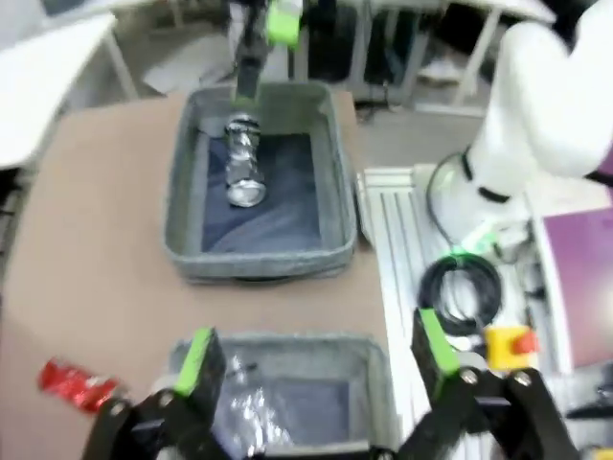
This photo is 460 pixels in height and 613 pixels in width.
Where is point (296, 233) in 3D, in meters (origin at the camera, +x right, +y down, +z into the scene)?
(-0.014, -0.002, 0.466)

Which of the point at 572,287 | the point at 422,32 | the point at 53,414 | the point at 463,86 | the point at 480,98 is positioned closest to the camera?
the point at 53,414

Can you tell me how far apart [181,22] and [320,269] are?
2583 millimetres

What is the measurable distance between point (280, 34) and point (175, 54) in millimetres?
2106

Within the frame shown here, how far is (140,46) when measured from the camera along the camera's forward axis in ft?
6.722

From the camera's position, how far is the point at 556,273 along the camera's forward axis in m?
0.551

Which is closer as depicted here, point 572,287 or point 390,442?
point 390,442

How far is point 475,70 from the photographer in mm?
1507

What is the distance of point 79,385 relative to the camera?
0.334 metres

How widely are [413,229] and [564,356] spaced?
1.278 ft

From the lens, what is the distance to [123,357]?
1.266 feet

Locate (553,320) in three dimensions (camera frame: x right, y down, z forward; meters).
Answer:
(0.463, 0.160, 0.523)

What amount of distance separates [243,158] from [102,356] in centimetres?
33.3

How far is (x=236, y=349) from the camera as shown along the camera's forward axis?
366 mm

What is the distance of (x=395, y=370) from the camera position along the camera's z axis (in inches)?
20.59

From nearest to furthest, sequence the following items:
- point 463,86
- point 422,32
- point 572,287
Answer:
point 572,287
point 422,32
point 463,86

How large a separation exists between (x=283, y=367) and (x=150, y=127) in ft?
1.517

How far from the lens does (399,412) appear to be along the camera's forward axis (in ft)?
1.617

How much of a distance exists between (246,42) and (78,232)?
39.1cm

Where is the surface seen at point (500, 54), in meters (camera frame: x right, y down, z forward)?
(0.261, -0.243, 0.372)

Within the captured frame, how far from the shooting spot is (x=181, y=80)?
1751 mm

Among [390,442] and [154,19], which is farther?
[154,19]

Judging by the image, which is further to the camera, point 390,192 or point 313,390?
point 390,192
